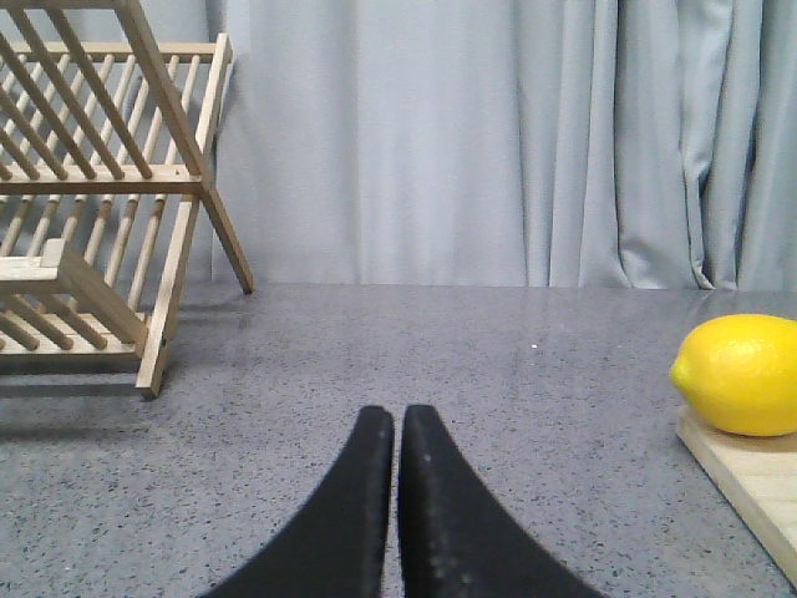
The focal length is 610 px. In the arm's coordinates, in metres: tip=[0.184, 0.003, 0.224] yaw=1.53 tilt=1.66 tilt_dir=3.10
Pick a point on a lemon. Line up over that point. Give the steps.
Lemon: at (740, 375)
Spot straight below the gripper: below the image
Gap right in the image ≈ 0.174 m
Gap up in the image ≈ 0.182 m
Image right, in the arm's axes = (cos(yaw), sin(yaw)) = (cos(1.53), sin(1.53)) = (0.041, 0.999)
Image up, in the arm's axes = (-sin(yaw), cos(yaw)) = (-0.999, 0.041)
Move = gap right · image right + gap up · image up = 0.174 · (0.041, 0.999) + 0.182 · (-0.999, 0.041) = (-0.175, 0.181) m
Target = tip + move = (0.184, 0.003) + (-0.175, 0.181) = (0.009, 0.184) m
Distance to move = √((-0.175)² + 0.181²) = 0.252 m
Lined up to begin with (within 0.02 m)? 0.252 ≥ 0.02, so no
